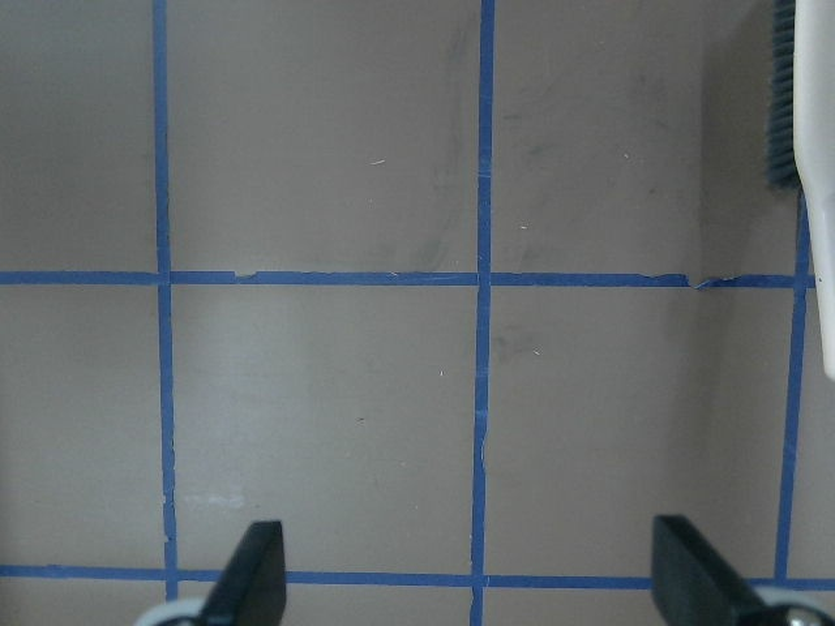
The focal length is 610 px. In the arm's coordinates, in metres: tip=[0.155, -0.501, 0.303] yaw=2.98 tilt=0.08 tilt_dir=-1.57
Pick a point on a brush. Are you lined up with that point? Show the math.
Brush: at (817, 260)
Where the gripper would land: (445, 382)
Error right in the picture ~ 0.242 m
Error up in the picture ~ 0.084 m
Picture right, in the arm's axes = (cos(yaw), sin(yaw)) = (cos(2.98), sin(2.98)) = (-0.987, 0.161)
Picture up, in the arm's axes = (-sin(yaw), cos(yaw)) = (-0.161, -0.987)
Move = error right * picture right + error up * picture up = 0.242 * (-0.987, 0.161) + 0.084 * (-0.161, -0.987) = (-0.252, -0.044) m
Goal = tip + move = (0.155, -0.501) + (-0.252, -0.044) = (-0.097, -0.545) m
Length of the move = sqrt((-0.252)**2 + (-0.044)**2) = 0.256 m
Lined up (within 0.02 m)? 0.256 >= 0.02, so no
